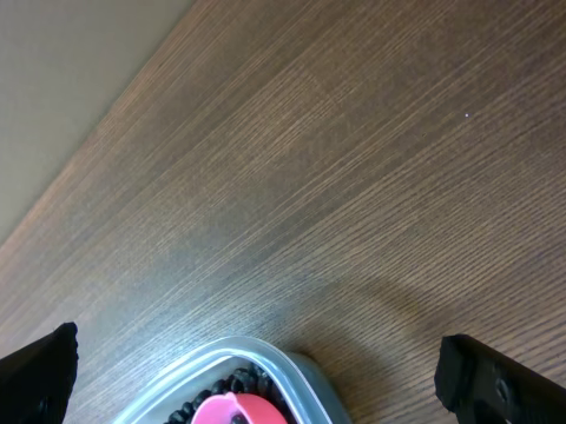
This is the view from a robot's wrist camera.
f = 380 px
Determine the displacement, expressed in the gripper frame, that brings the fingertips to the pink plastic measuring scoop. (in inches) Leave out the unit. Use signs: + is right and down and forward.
-0.8, 4.7, 3.1
